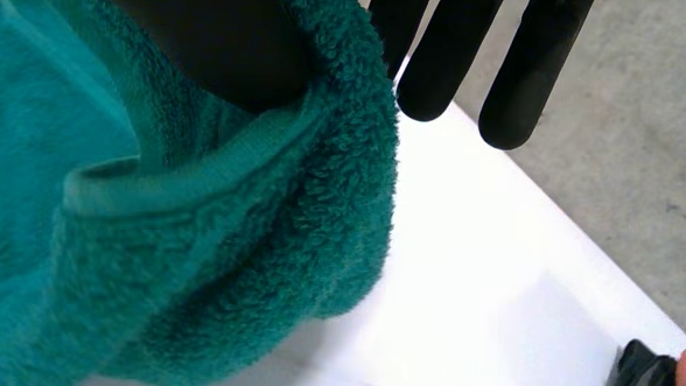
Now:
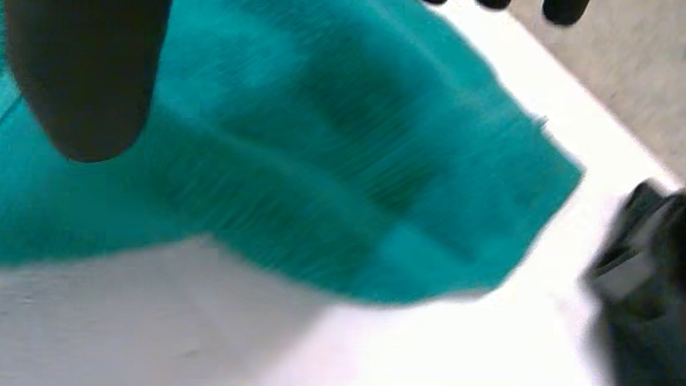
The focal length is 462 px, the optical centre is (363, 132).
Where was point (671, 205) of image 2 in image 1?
[656, 371]
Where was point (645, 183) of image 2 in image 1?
[637, 340]
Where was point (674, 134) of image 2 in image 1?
[665, 277]
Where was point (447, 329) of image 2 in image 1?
out of view
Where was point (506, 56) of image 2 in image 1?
[514, 212]
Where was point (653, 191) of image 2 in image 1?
[644, 349]
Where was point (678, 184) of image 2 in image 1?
[672, 324]
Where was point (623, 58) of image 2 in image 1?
[615, 208]
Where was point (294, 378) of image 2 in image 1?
out of view
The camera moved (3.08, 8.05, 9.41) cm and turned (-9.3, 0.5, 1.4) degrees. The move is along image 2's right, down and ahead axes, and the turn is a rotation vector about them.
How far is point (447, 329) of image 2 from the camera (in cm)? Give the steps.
Match in image 1: out of view, so can't triangulate
Depth by eye ≈ 20.1 cm
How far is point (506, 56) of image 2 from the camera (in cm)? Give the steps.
Match in image 1: (514, 212)
Lens distortion: small
Corrected for the turn = (514, 212) rotated by (9.3, -0.5, -1.4) degrees = (508, 133)
Disparity in y = 133 - 56 = 77 px
Pixels from centre = 133 - 132 = 1 px
Depth = (focal length × move down - pixels from centre × move ahead) / disparity = (462 × 8.05 - 1 × 9.41) / 77 = (3719.1 - 9.41) / 77 = 3709.69 / 77 = 48.2 cm
